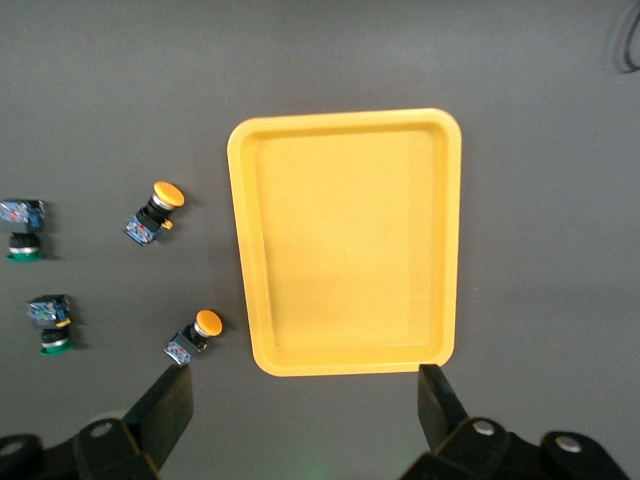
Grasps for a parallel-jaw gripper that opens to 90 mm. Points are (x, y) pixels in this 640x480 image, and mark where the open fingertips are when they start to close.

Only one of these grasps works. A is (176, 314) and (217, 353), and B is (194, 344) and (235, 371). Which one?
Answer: A

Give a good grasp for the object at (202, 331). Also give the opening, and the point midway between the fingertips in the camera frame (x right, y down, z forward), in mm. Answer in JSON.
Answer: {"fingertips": [[180, 319], [213, 348]], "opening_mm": 61, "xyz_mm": [-173, 128, 533]}

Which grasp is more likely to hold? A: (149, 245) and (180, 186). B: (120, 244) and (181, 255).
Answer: A

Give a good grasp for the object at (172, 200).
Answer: [[140, 198], [179, 229]]

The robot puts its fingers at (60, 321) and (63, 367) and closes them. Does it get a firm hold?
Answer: No

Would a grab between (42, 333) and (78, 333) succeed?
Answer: Yes

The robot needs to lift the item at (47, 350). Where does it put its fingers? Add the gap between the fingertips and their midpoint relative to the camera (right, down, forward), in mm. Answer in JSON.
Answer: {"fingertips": [[25, 297], [75, 298]], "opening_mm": 70, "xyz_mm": [-373, 77, 524]}

